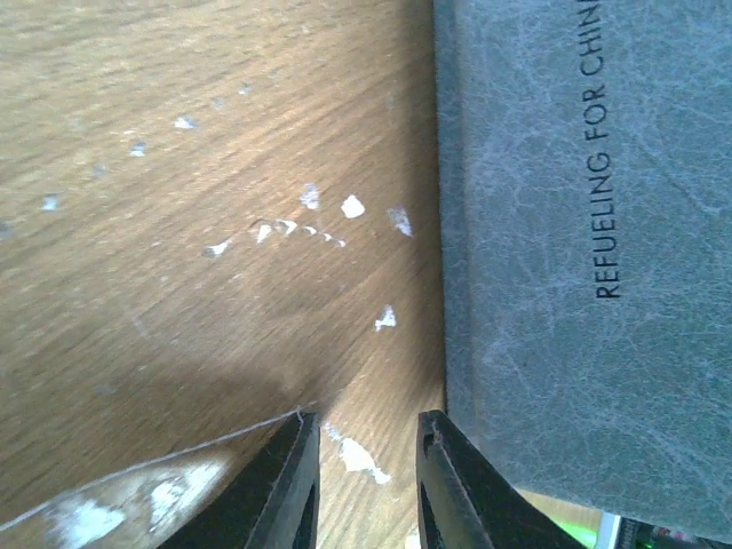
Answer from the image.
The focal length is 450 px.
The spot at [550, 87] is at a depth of 9.3 cm.
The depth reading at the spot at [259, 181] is 9.0 cm.
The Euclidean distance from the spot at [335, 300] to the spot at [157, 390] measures 4.4 cm.
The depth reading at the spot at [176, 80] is 7.7 cm.
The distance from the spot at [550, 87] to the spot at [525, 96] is 0.6 cm.
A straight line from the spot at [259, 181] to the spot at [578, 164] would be 6.2 cm long.
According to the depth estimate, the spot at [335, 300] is 10.5 cm from the camera.
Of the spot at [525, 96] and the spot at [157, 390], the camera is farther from the spot at [525, 96].
